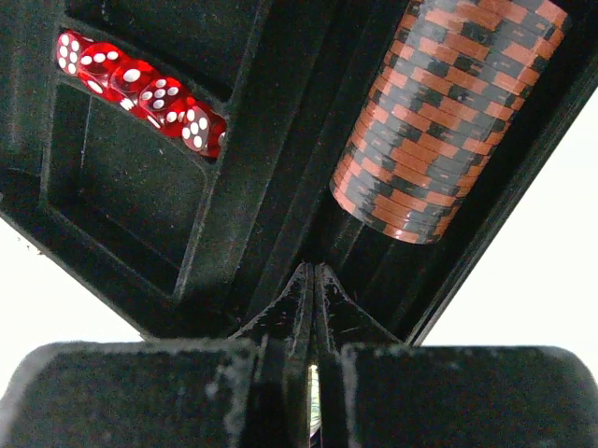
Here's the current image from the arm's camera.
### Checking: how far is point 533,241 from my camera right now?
137mm

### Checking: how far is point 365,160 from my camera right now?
112mm

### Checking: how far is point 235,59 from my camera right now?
163mm

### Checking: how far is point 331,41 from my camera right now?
144mm

